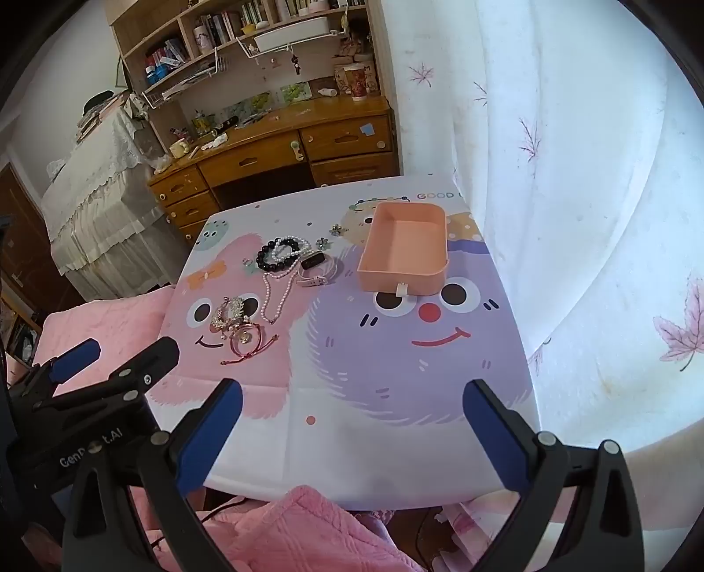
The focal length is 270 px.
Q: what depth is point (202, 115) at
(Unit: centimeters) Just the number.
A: 110.0
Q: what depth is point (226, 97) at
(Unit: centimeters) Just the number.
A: 107.1
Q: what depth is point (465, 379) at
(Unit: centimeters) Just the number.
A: 32.3
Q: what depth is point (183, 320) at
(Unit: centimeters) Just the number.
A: 47.4
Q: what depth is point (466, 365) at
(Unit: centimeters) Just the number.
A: 33.3
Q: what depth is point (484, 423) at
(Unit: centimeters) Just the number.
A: 9.1
